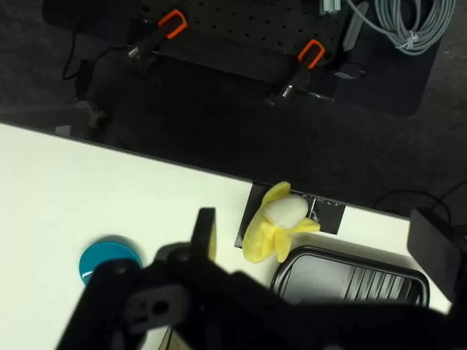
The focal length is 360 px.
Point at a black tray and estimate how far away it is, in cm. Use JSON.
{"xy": [318, 276], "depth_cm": 57.6}
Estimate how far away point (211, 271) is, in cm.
10.5
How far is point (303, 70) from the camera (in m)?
0.528
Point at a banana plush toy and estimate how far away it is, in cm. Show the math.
Position in the image: (262, 237)
Edges: (242, 253), (306, 200)
Span in the image = sqrt((306 - 242)**2 + (253 - 200)**2) = 83 px
Actual span ~ 11.9 cm
Depth = focal length * actual span / span in the image = 360 * 11.9 / 83 = 51.6 cm
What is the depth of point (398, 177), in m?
1.345
